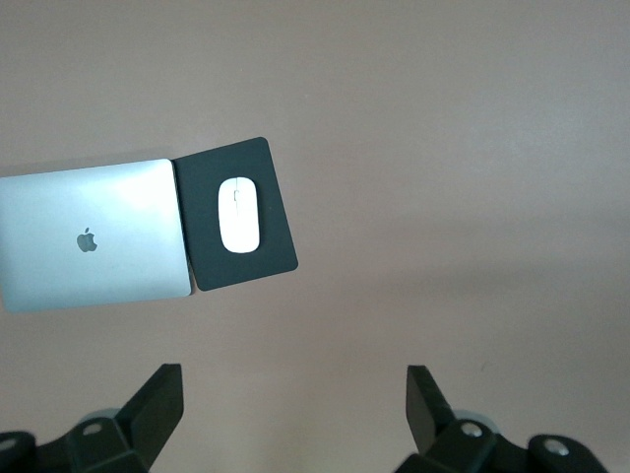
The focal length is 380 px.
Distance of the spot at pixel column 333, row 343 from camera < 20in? Nope.
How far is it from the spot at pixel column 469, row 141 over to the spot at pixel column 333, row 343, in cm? The distance is about 37.4cm.
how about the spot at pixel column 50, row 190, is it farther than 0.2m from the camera Yep.
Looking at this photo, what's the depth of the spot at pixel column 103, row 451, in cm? Estimated at 9.4cm.
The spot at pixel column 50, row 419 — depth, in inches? 24.8in.
